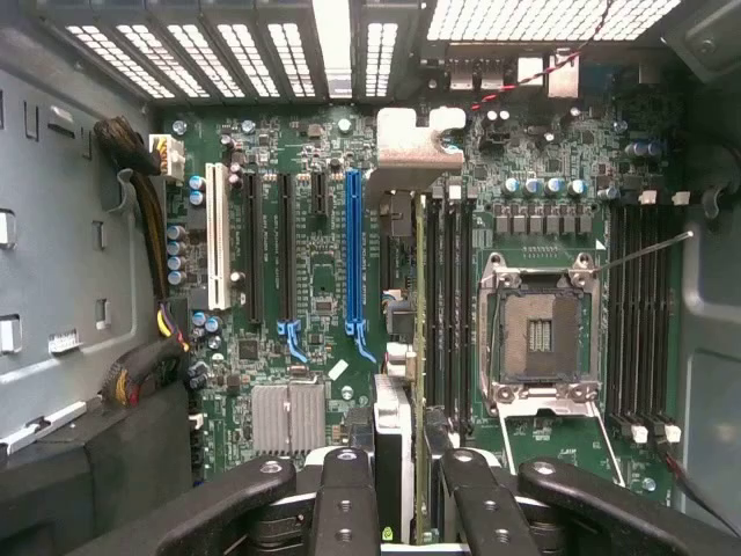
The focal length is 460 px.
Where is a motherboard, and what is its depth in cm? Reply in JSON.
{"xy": [294, 275], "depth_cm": 27.7}
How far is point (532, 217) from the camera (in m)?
0.275
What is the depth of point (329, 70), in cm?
22.7
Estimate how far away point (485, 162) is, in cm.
28.0
